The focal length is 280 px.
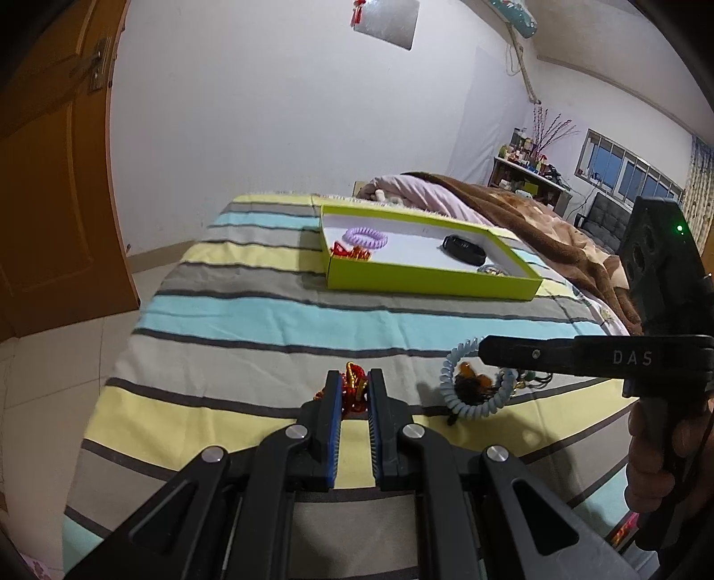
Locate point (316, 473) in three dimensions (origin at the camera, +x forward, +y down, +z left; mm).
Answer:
(67, 47, 10)

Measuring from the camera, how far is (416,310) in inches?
10.02

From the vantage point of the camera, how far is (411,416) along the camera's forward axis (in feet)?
0.295

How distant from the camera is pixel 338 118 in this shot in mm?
1151

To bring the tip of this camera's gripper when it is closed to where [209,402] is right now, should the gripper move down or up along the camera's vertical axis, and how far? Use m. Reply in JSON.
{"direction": "down", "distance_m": 0.024}

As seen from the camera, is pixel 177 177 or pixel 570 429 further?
pixel 177 177

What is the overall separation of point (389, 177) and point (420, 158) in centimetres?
107.9

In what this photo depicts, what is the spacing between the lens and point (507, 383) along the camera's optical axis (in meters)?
0.149

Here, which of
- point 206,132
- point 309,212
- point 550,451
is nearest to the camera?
point 550,451

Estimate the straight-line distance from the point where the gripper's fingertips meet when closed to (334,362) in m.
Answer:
0.063

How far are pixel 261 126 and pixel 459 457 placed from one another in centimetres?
133.1

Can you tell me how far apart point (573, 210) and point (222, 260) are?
2.868m

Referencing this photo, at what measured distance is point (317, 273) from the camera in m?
0.274

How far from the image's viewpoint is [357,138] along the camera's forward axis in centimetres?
128.3

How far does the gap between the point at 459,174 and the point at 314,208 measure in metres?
1.959

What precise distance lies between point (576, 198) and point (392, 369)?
2.844 m

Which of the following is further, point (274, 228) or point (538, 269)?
point (538, 269)

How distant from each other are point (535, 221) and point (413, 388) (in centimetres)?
93.4

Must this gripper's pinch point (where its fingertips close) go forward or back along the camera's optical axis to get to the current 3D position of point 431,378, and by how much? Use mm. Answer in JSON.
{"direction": "forward", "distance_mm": 64}

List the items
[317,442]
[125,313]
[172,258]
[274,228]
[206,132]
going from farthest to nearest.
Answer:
[172,258] > [206,132] > [125,313] > [274,228] > [317,442]

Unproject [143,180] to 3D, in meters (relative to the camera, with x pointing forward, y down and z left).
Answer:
(0.829, -0.542, 0.898)

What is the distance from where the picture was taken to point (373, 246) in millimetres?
332

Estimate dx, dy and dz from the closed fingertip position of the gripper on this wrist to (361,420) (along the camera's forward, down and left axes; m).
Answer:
(0.029, 0.035, -0.005)

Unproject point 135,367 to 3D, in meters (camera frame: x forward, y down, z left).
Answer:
(0.146, 0.043, 0.154)

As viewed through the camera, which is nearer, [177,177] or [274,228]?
[274,228]

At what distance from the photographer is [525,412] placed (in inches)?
6.97

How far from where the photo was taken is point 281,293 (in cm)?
23.8
